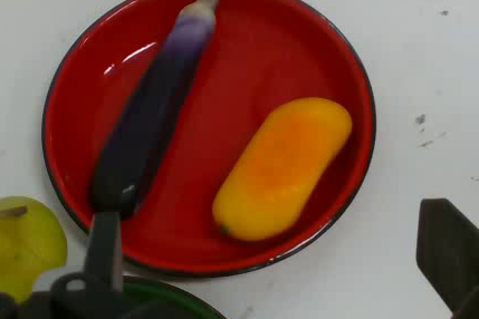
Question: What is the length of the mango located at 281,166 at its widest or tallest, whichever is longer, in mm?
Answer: 113 millimeters

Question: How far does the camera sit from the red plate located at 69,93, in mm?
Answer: 495 millimeters

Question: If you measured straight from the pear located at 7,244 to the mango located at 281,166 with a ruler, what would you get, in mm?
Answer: 183 millimeters

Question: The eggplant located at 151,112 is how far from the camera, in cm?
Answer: 48.4 centimeters

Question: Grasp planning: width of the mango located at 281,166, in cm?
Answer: 5.3 centimeters

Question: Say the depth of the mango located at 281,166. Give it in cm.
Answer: 44.2 centimeters

